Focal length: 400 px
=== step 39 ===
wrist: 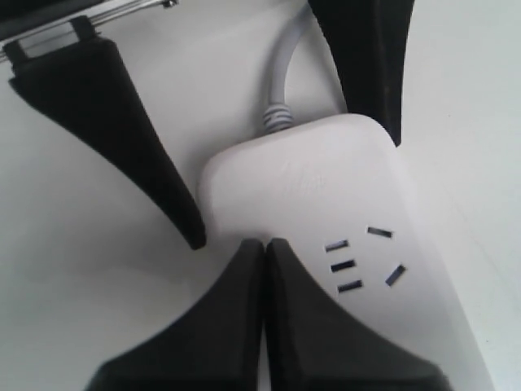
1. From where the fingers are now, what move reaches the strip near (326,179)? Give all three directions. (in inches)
right by 0.7; up by 1.2; forward by 0.5
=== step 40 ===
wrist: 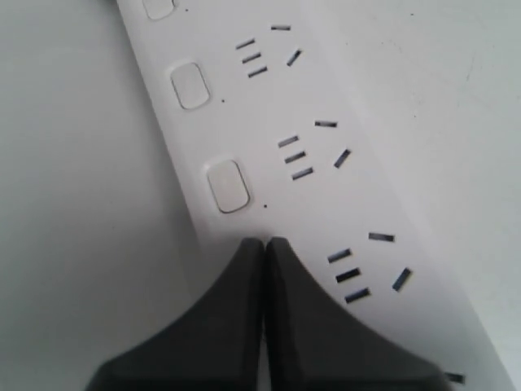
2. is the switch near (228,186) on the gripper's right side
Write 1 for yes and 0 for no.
0
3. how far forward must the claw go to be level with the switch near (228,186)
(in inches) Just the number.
0.7
